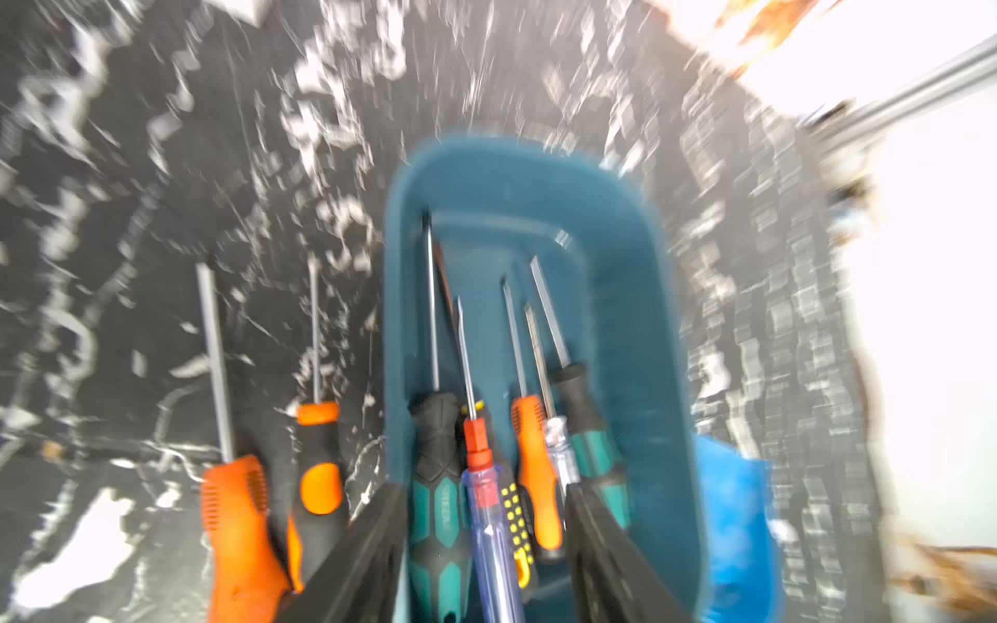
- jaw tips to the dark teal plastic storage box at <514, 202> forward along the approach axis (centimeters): 17
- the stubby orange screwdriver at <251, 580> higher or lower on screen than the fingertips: lower
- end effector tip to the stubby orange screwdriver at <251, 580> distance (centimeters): 12
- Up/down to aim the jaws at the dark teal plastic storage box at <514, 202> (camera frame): up
